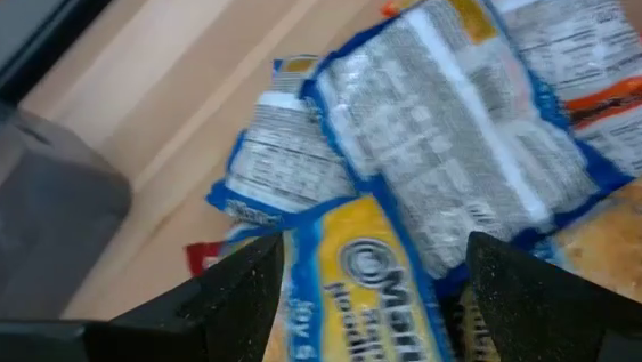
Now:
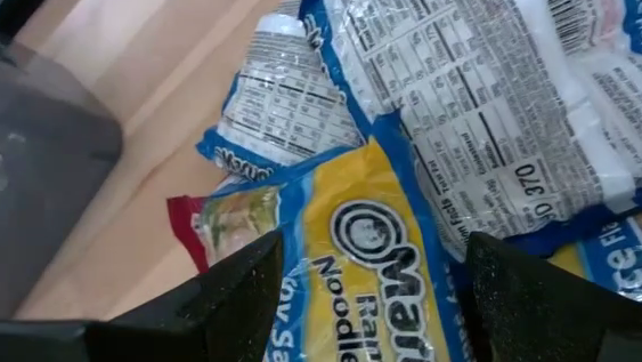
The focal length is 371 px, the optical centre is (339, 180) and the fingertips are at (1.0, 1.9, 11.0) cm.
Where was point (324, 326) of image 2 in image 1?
[337, 338]
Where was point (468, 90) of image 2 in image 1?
[432, 154]
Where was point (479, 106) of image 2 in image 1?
[441, 165]
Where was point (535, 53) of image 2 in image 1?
[475, 126]
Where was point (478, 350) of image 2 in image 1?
[458, 343]
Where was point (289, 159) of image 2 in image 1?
[294, 207]
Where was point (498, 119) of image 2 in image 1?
[454, 173]
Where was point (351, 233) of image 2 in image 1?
[355, 263]
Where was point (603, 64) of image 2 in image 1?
[522, 128]
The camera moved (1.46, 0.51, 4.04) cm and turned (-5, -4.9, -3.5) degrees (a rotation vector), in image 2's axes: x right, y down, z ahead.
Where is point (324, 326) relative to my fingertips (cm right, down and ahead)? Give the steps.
In image 1: (337, 338)
Lens distortion: small
Without the rotation = (337, 338) rotated by (5, 4.9, 3.5) degrees = (360, 302)
Shift in x = 360 − 324 = 36 px
Pixels from centre = 360 − 339 = 21 px
Depth = (focal length × move right − pixels from centre × move ahead) / shift = (371 × 1.46 − 21 × 4.04) / 36 = (541.66 − 84.84) / 36 = 456.82 / 36 = 12.7 cm
Right of the camera = (x − centre x) × depth / focal length = (324 − 339) × 12.7 / 371 = -0.5 cm
Down from the camera = (y − centre y) × depth / focal length = (326 − 180) × 12.7 / 371 = 5.0 cm
From the fingertips = (right, down, depth) − fingertips = (-0.5, 5.0, 12.7) − (1.0, 1.9, 11.0) = (-1.5, 3.1, 1.7) cm
Would closing now pinch that exact spot? no
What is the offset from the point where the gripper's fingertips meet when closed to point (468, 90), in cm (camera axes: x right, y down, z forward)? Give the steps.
In image 1: (432, 154)
Lens distortion: small
Without the rotation = (432, 154) rotated by (5, 4.9, 3.5) degrees = (470, 127)
Shift in y = 127 − 90 = 37 px
Pixels from centre = 127 − 180 = -53 px
Depth = (focal length × move down − pixels from centre × move ahead) / shift = (371 × 0.51 − (-53) × 4.04) / 37 = (189.21 − (-214.12)) / 37 = 403.33 / 37 = 10.9 cm
Right of the camera = (x − centre x) × depth / focal length = (468 − 339) × 10.9 / 371 = 3.8 cm
Down from the camera = (y − centre y) × depth / focal length = (90 − 180) × 10.9 / 371 = -2.6 cm
From the fingertips = (right, down, depth) − fingertips = (3.8, -2.6, 10.9) − (1.0, 1.9, 11.0) = (2.8, -4.5, -0.1) cm
Would closing now pinch that exact spot? no
